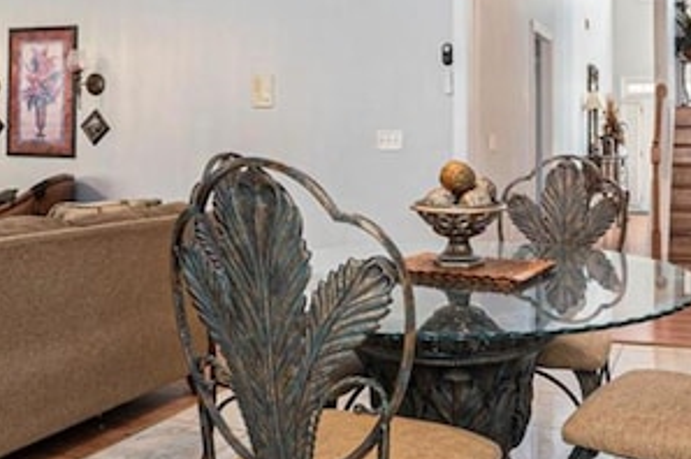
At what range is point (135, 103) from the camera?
203 inches

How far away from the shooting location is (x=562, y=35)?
23.7ft

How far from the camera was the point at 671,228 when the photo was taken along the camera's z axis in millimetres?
5762

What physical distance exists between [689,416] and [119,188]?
4407 mm

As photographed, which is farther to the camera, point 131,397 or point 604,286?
point 131,397

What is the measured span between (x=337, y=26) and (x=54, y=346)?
240 centimetres

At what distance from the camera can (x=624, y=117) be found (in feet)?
35.8

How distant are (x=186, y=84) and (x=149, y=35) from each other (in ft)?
1.42

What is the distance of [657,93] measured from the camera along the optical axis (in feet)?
19.1

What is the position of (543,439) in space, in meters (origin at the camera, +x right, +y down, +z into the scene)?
(0.73, 0.76, 2.64)

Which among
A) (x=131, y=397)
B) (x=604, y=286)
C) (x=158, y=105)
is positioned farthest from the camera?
(x=158, y=105)

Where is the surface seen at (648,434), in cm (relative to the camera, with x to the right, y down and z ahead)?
(66, 45, 153)

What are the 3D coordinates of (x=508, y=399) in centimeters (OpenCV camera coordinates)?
(43, 44, 190)

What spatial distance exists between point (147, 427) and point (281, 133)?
6.72ft

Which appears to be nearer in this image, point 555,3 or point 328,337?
point 328,337

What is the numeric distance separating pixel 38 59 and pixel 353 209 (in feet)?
8.94

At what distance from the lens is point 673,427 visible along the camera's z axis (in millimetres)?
1529

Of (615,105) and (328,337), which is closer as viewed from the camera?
(328,337)

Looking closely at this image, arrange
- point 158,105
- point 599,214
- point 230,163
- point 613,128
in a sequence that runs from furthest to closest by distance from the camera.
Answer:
point 613,128
point 158,105
point 599,214
point 230,163

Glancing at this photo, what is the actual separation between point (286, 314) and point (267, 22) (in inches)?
143

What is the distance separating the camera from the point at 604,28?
1007cm

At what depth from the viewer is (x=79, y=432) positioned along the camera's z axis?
3103 millimetres

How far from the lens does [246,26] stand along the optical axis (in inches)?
182
